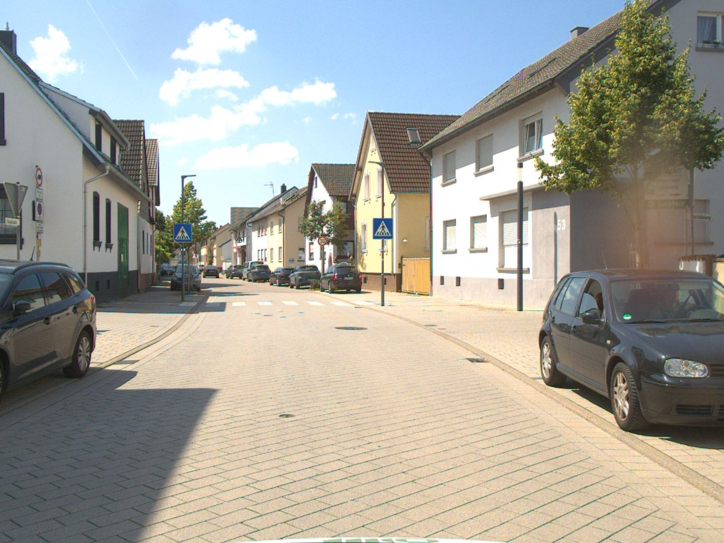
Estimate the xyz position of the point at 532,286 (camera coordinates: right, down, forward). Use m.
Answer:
(5.67, 0.46, 24.41)

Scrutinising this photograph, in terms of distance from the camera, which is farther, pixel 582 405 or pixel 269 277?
pixel 269 277

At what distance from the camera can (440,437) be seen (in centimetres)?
654

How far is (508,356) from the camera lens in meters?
12.1

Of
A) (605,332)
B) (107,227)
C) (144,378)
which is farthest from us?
(107,227)

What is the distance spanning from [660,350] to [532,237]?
18.3 m

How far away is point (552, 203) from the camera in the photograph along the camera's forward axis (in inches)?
907

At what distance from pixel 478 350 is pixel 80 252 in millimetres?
15368

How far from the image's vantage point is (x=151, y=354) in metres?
12.6

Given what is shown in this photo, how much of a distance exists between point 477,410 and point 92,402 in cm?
428

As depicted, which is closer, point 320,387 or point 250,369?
point 320,387

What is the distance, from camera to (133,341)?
14406 millimetres

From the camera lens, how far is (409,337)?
15.3 m

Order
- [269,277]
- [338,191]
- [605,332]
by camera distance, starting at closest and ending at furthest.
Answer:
[605,332]
[338,191]
[269,277]

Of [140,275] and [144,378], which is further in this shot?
[140,275]

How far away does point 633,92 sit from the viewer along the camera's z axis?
1475 centimetres

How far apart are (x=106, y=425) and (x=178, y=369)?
366cm

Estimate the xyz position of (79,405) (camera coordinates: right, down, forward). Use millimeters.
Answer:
(-3093, 1402, 7939)

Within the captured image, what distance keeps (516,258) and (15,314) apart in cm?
2058

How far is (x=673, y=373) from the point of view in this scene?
6416 millimetres

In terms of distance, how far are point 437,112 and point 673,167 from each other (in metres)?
28.4

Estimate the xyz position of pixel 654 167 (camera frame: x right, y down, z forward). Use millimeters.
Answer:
(5911, -2007, 14911)

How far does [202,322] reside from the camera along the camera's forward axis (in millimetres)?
19301
